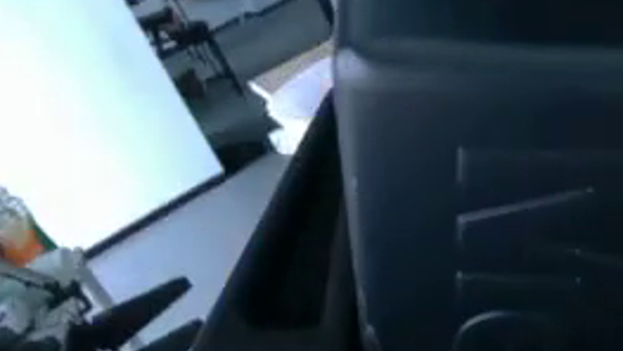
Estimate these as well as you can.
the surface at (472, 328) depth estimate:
7.6 centimetres
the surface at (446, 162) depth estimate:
6.4 centimetres
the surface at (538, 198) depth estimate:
6.5 centimetres
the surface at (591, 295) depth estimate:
7.1 centimetres
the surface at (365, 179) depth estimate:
6.7 centimetres
